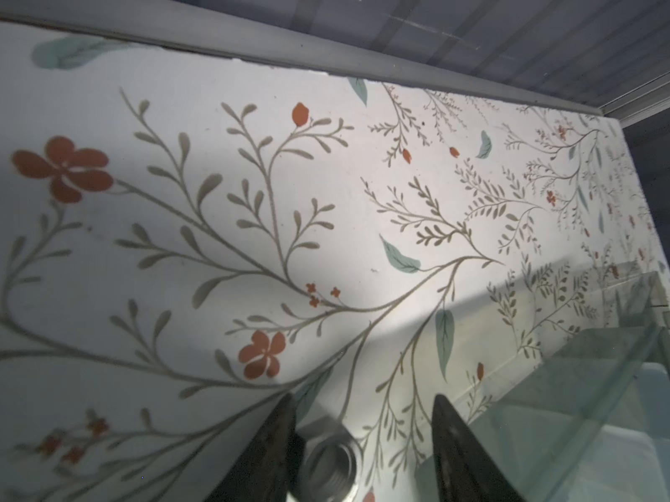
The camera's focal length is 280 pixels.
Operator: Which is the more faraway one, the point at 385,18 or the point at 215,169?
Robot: The point at 385,18
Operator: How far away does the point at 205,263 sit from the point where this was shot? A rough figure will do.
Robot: ~4 inches
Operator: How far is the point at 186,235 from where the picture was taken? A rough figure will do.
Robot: ~4 inches
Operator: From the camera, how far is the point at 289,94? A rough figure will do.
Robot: ~5 inches
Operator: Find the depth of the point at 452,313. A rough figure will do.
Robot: ~6 inches
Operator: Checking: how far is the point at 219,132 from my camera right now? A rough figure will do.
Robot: ~4 inches
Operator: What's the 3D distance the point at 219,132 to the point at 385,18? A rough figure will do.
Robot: ~5 inches
